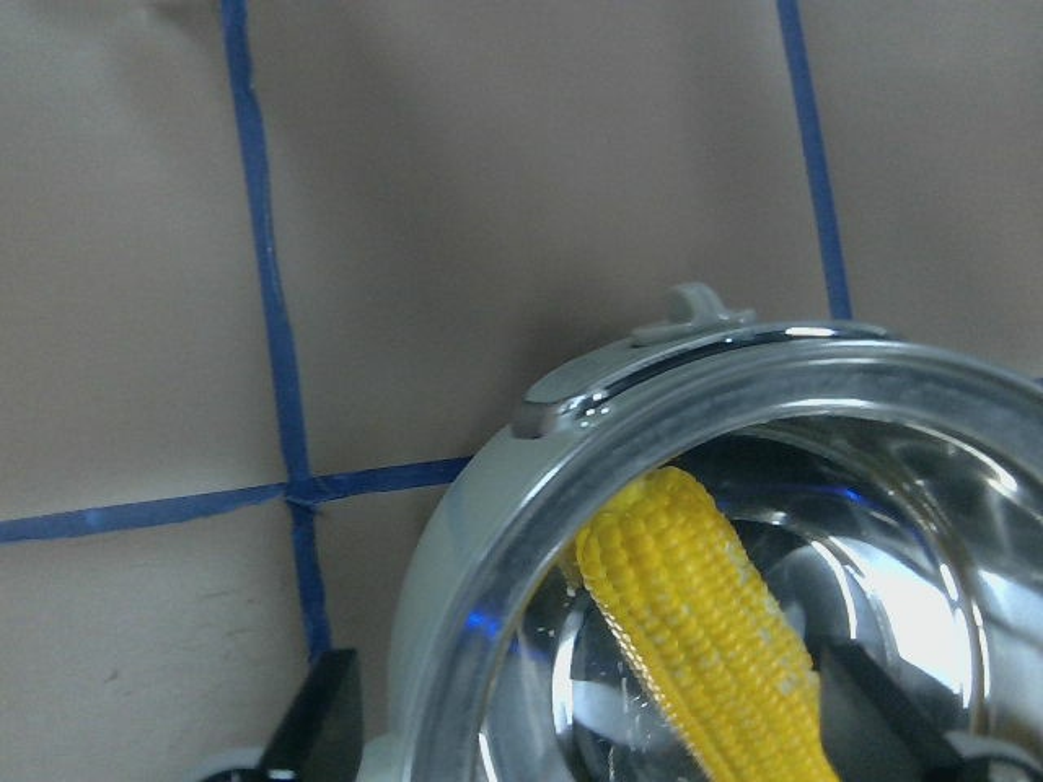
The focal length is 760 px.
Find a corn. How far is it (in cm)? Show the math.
Location: (708, 642)
Endpoints: (644, 685), (776, 605)
Size in the image = sqrt((776 - 644)^2 + (685 - 605)^2) = 154 px
Physical size: about 5.0 cm
Depth = focal length * physical size / size in the image = 760 * 5.0 / 154 = 24.7 cm
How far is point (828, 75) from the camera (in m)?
0.340
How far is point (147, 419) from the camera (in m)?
0.298
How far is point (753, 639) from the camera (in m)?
0.234
